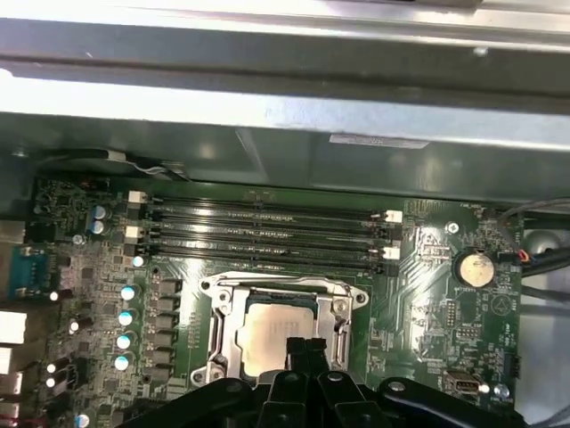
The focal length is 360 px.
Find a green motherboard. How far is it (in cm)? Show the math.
Position in the image: (426, 267)
Edges: (59, 301), (518, 312)
Size in the image = sqrt((518 - 59)^2 + (312 - 301)^2) = 459 px
Real size ≈ 28.0 cm
Distance = focal length * real size / size in the image = 360 * 28.0 / 459 = 22.0 cm
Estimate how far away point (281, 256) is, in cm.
21.3
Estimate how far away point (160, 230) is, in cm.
21.4
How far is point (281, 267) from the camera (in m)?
0.214
